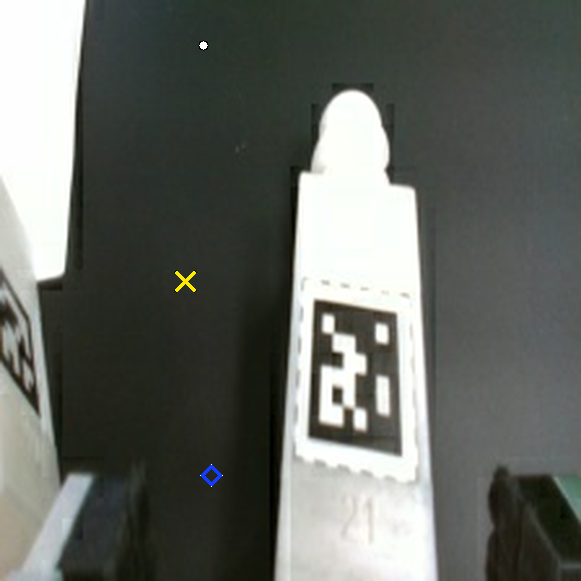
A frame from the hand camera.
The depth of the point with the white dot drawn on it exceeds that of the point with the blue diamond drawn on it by 5.4 cm.
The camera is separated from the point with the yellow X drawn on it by 13.0 cm.
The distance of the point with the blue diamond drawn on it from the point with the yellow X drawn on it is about 3.7 cm.
